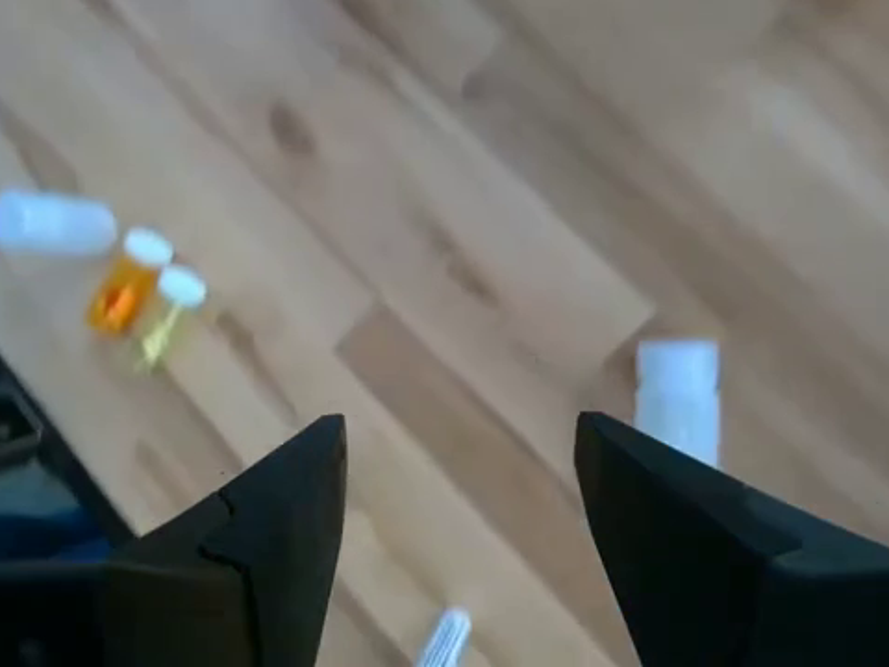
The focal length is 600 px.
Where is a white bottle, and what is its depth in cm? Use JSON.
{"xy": [54, 223], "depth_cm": 32.5}
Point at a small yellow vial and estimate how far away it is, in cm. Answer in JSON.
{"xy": [125, 293], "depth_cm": 35.8}
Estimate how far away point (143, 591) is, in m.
0.040
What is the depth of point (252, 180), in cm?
33.7
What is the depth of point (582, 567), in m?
0.295
